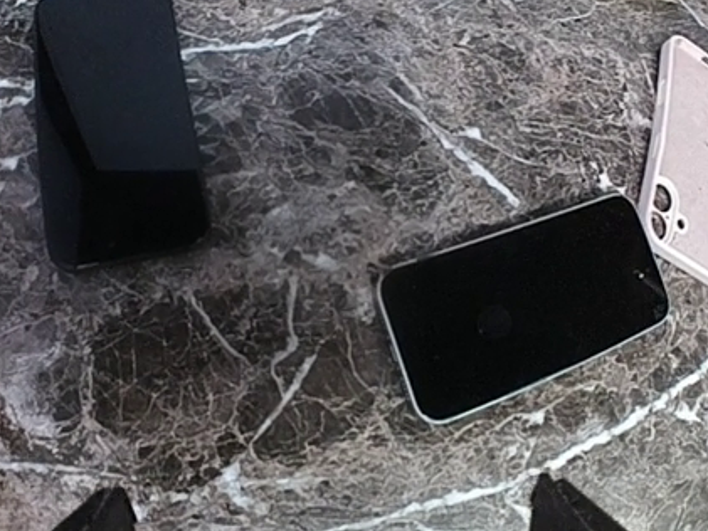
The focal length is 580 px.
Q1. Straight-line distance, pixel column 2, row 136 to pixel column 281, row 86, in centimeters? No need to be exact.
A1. 14

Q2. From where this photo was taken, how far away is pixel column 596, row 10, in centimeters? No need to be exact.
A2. 31

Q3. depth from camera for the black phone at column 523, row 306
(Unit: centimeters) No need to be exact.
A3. 25

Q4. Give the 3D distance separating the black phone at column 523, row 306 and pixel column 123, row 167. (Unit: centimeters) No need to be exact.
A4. 19

